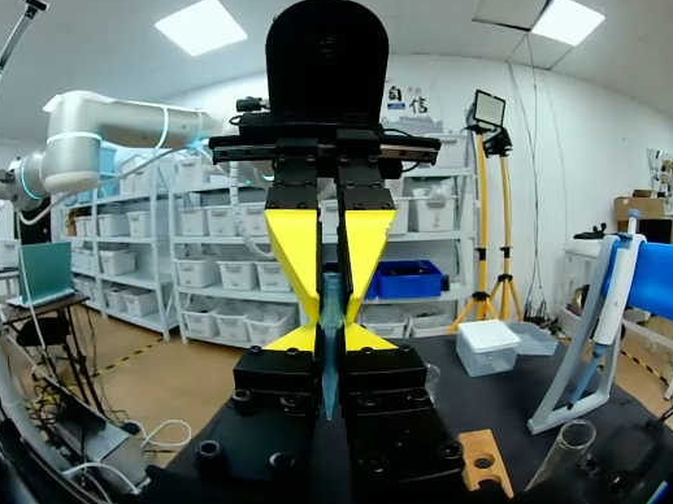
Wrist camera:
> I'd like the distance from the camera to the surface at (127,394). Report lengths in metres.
About 1.218 m.
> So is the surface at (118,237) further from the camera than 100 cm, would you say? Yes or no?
Yes.
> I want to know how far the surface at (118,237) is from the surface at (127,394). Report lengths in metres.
~1.688 m
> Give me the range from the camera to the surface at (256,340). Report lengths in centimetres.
195.5 cm or so.
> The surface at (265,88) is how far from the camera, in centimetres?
Maybe 228.0 cm.
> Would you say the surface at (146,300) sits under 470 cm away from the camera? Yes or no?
Yes.
